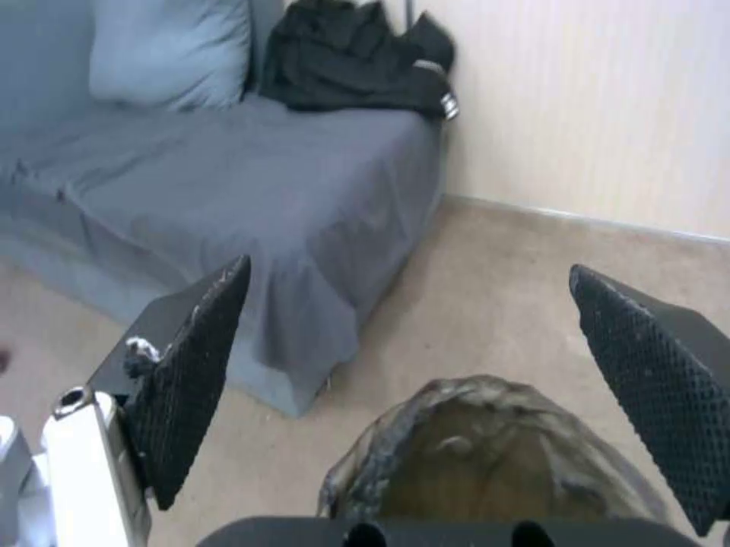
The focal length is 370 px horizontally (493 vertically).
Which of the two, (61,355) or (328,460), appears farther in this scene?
(61,355)

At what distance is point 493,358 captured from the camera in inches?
28.68

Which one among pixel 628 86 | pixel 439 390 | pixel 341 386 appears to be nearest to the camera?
pixel 439 390

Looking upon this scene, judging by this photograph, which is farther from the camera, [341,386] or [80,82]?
[80,82]

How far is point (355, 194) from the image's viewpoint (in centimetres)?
63.3

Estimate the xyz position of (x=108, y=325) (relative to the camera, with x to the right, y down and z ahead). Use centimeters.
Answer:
(-64.3, 8.2, 92.8)

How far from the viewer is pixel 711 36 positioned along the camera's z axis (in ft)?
2.509

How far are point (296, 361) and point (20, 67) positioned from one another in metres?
1.288

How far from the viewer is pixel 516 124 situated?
100.8cm

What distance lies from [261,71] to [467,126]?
0.641 meters

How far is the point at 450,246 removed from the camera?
0.999 meters

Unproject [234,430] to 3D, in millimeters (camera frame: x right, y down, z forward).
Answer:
(-238, 203, 680)

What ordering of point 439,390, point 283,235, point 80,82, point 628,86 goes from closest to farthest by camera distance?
point 439,390 < point 283,235 < point 628,86 < point 80,82

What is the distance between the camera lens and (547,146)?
0.991 m

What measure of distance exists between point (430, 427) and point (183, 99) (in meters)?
1.020

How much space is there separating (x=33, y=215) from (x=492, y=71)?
1.120 m

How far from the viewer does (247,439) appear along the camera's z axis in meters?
0.665

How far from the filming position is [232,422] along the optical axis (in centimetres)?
69.1

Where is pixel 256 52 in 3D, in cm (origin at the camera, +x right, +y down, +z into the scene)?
(-33.3, -52.6, 113.3)

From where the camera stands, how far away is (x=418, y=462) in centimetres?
33.5

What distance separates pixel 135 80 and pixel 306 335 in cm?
94.6

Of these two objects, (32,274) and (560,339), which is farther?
(32,274)

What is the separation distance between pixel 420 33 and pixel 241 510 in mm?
929
